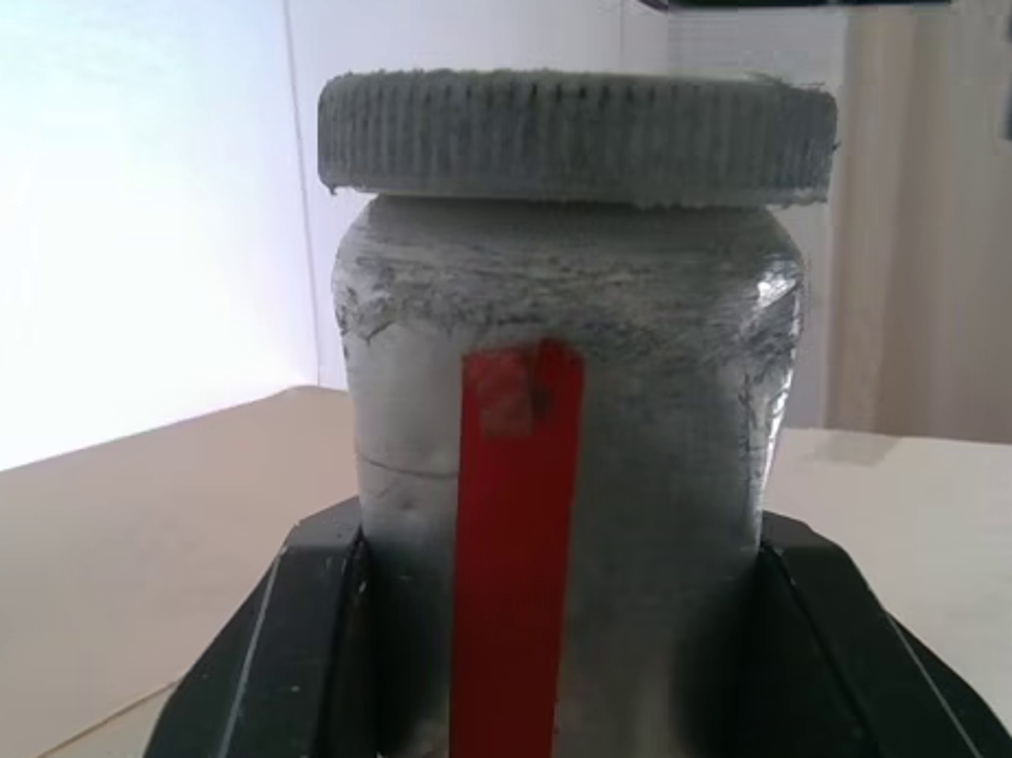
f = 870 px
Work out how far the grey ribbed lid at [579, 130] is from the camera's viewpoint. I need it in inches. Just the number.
2.5
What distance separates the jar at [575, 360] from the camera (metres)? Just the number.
0.066
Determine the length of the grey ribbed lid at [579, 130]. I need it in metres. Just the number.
0.042
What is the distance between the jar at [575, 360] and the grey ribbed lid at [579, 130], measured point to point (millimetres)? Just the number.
17
